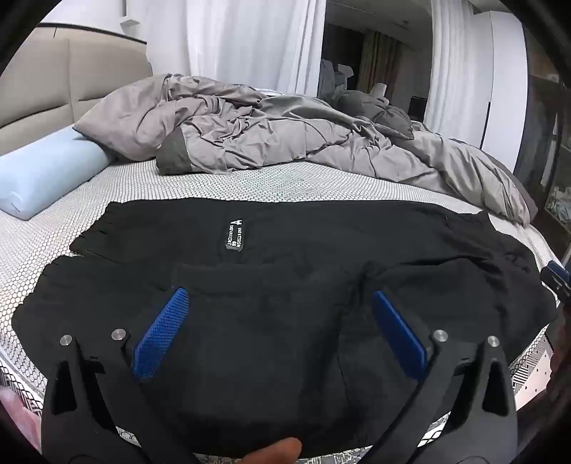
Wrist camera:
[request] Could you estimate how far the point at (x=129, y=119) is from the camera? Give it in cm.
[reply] 57.8 centimetres
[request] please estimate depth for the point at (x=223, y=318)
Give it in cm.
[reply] 20.2 centimetres
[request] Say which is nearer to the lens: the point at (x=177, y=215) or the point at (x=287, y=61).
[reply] the point at (x=177, y=215)
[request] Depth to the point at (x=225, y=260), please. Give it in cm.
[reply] 28.9 centimetres
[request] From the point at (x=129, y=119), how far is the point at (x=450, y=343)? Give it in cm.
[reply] 90.7 centimetres
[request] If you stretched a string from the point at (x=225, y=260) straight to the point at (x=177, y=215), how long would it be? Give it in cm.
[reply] 13.5 centimetres
